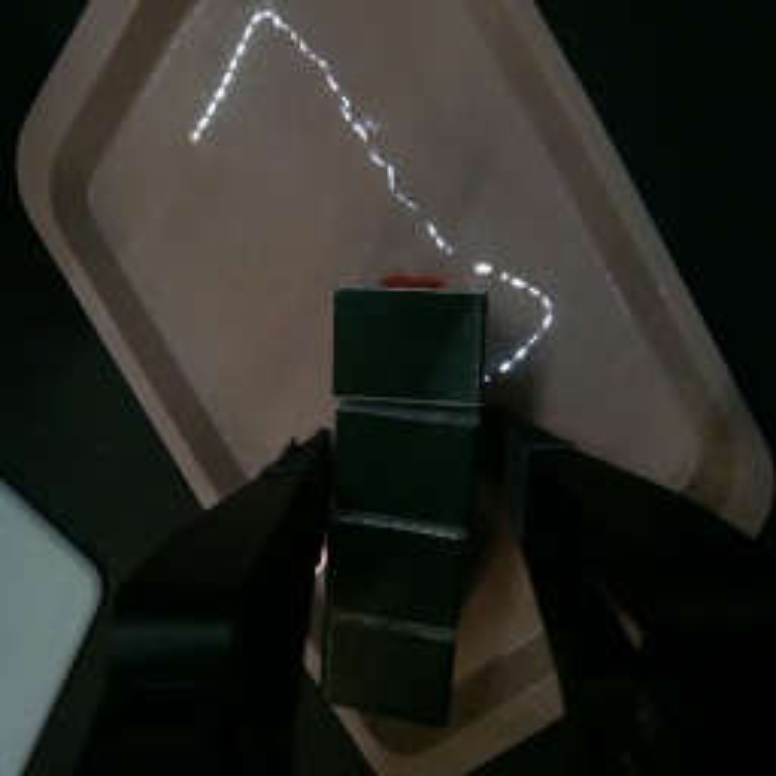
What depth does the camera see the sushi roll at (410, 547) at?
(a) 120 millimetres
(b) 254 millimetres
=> (a)
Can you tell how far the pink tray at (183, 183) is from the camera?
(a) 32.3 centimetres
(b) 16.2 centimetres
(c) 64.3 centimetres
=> (b)
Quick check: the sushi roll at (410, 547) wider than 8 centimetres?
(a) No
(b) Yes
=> (a)
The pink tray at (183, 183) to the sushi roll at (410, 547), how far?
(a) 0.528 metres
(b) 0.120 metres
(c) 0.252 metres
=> (b)
